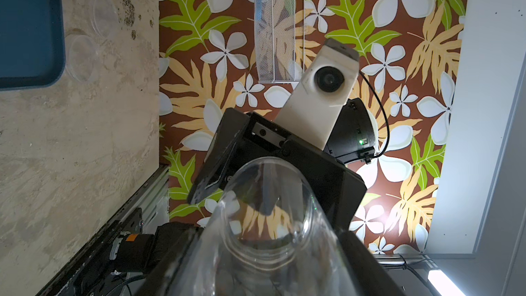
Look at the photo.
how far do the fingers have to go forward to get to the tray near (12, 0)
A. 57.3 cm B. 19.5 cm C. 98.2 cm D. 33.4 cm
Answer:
B
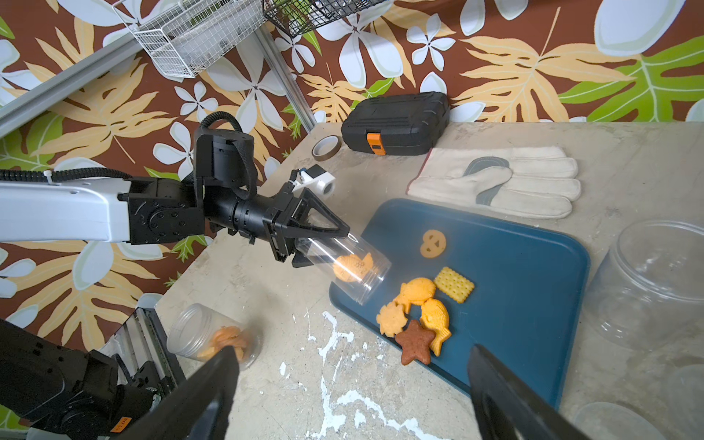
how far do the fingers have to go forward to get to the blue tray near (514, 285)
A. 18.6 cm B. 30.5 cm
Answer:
A
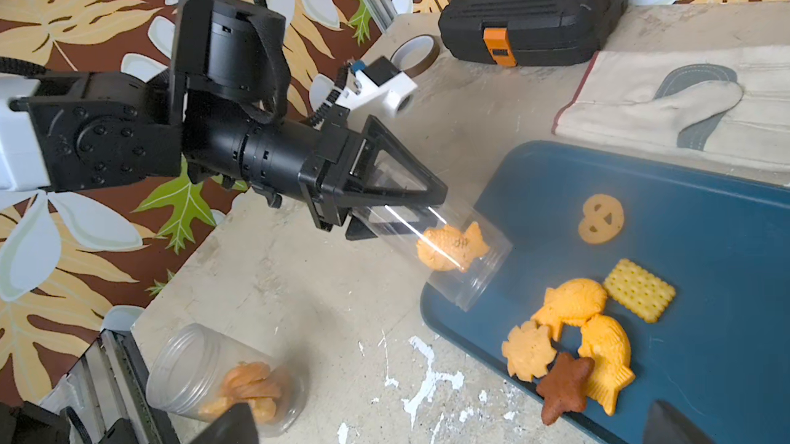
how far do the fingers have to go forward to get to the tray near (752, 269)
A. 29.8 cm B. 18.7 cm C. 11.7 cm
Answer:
B
